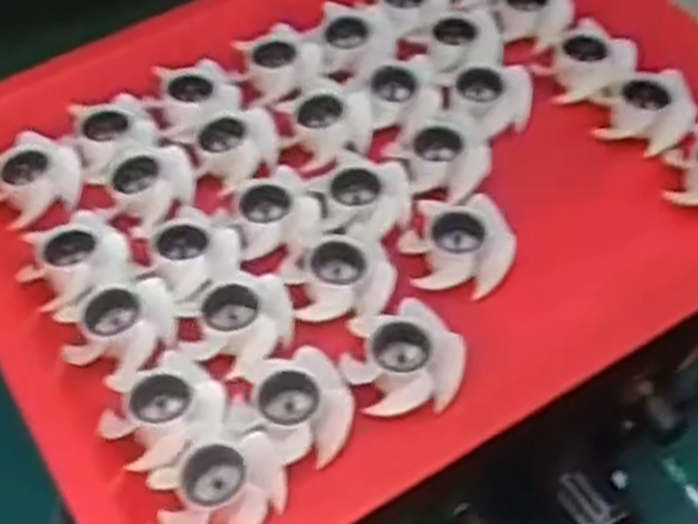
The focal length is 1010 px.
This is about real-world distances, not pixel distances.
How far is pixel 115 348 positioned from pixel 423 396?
0.118 meters

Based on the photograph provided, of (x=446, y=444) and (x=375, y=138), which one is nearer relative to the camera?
(x=446, y=444)

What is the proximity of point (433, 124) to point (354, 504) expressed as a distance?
0.597 feet

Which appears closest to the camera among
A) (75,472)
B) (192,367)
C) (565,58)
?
(75,472)

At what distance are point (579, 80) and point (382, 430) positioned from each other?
194 millimetres

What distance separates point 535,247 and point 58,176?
0.672 feet

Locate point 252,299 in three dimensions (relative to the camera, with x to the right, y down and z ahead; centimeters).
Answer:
(-3.7, 1.4, 39.3)

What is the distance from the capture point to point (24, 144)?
43.7 centimetres

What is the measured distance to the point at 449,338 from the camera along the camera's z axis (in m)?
0.372

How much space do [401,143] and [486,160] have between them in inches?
1.57

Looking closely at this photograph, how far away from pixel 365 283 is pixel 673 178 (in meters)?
0.141

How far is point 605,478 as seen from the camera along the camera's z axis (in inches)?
16.50

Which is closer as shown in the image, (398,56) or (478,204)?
(478,204)

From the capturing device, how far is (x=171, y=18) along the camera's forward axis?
1.501ft

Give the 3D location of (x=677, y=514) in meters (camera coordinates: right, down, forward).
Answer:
(0.127, 0.098, 0.398)

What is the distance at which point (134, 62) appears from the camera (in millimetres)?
462

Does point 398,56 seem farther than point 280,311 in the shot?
Yes

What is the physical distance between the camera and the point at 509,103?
45.4 centimetres

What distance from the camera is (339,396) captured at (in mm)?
361

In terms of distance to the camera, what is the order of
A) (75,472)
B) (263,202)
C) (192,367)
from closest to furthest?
(75,472) → (192,367) → (263,202)

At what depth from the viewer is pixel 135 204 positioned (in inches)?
16.69

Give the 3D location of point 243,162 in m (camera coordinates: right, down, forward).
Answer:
(-0.045, -0.043, 0.434)

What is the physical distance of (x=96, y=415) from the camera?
362 mm
